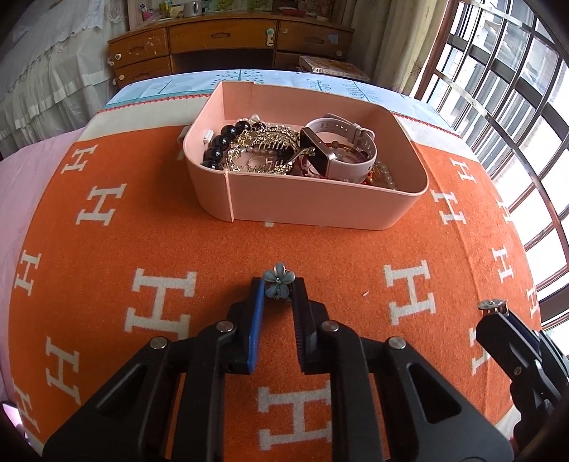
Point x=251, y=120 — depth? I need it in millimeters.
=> 191 mm
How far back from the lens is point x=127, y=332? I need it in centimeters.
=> 10.3 cm
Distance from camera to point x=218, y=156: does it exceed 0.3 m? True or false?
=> false
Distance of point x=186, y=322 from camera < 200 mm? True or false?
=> true
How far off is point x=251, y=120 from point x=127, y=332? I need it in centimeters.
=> 20.6 cm
